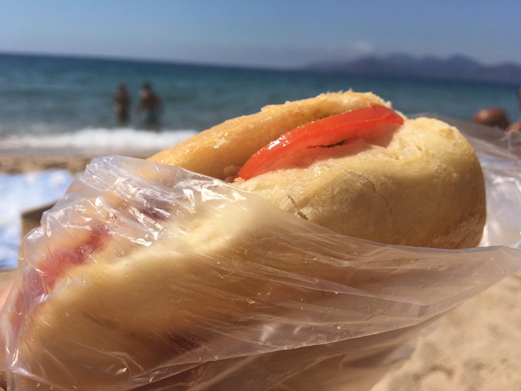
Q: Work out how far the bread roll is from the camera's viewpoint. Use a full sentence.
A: The distance from the camera to the bread roll is 19.6 centimetres.
